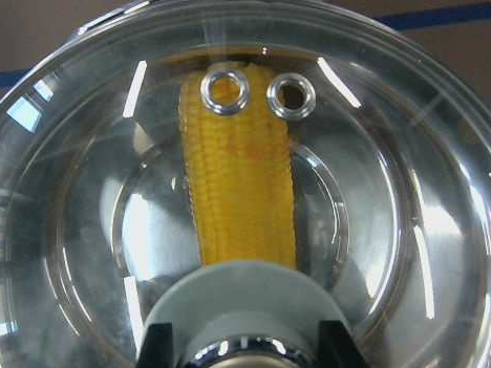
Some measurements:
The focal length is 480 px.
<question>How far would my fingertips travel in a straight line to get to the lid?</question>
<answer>Close to 9.7 cm.</answer>
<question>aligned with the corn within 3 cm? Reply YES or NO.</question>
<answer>NO</answer>
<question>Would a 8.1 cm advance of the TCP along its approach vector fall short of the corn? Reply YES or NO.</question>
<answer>NO</answer>
